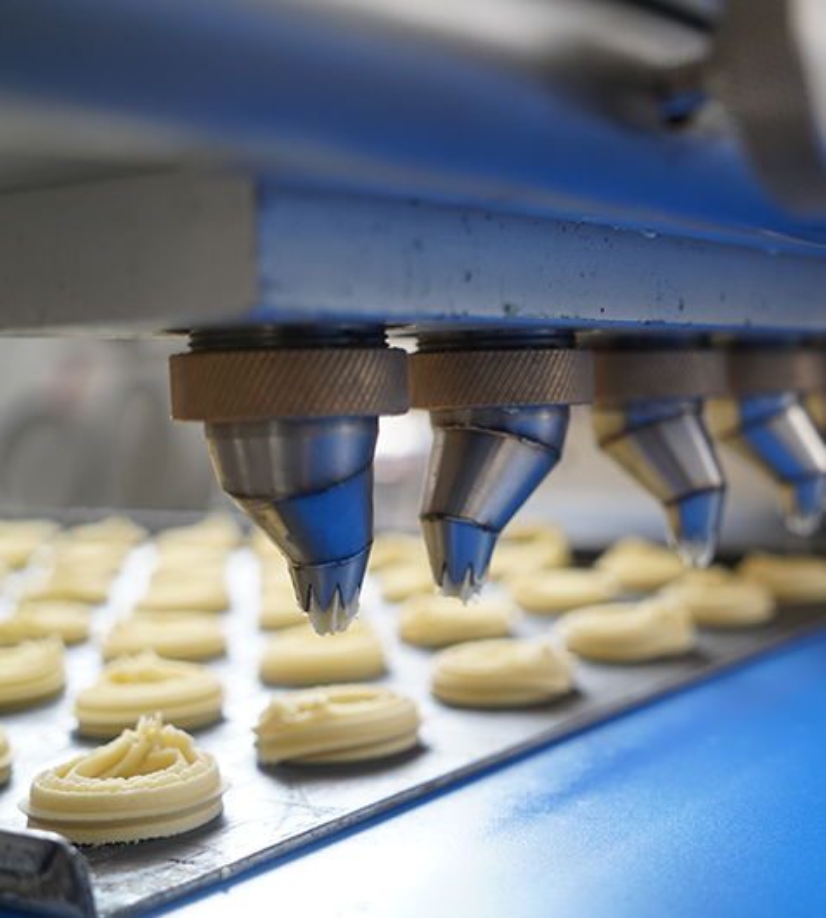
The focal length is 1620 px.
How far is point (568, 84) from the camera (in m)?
0.329
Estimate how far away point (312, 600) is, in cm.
40.1
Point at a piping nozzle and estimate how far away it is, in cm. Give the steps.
Position in the image: (298, 454)
Opposite edges: (264, 350), (354, 617)
Size in pixels = sqrt((354 - 264)^2 + (617 - 350)^2) = 282 px
Actual size: about 6.5 cm
Depth = focal length * actual size / size in pixels = 1620 * 6.5 / 282 = 37.3 cm
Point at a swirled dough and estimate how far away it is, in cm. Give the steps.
Position in the image: (129, 788)
Opposite edges: (23, 811), (217, 771)
Size in pixels = sqrt((217 - 23)^2 + (811 - 771)^2) = 198 px
Actual size: about 5.7 cm
Depth = focal length * actual size / size in pixels = 1620 * 5.7 / 198 = 46.6 cm
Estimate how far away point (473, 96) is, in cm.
31.8
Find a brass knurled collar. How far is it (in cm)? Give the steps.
Position in the image: (288, 383)
Opposite edges: (172, 387), (406, 380)
Size in pixels = sqrt((406 - 172)^2 + (387 - 380)^2) = 234 px
Actual size: about 5.2 cm
Depth = focal length * actual size / size in pixels = 1620 * 5.2 / 234 = 36.0 cm
